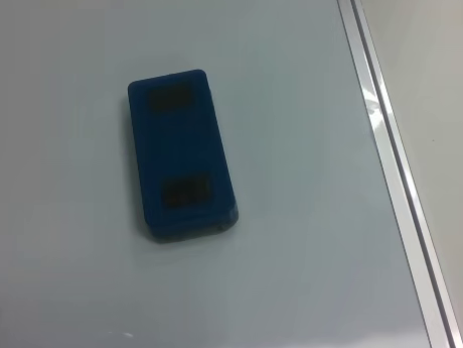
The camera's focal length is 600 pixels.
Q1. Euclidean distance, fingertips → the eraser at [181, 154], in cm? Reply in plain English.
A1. From the end effector fingertips to the eraser at [181, 154] it is 26.8 cm.

